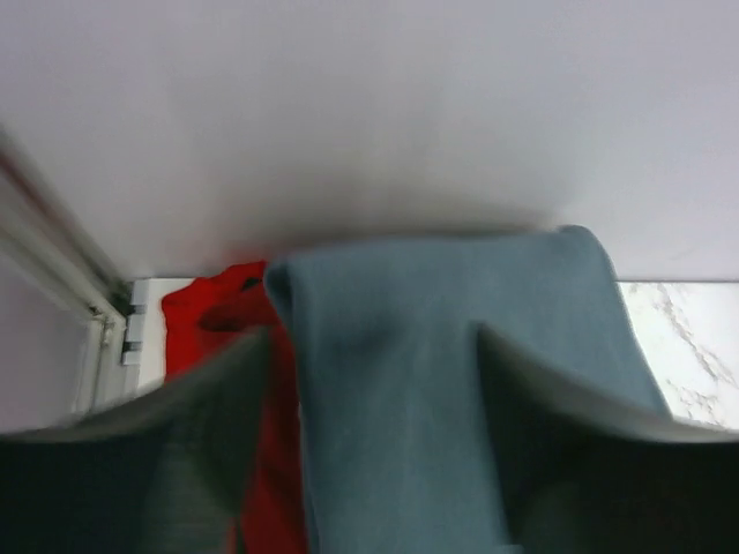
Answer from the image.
Is 81 mm more than the distance from the fingertips to the cloth at (278, 525)? No
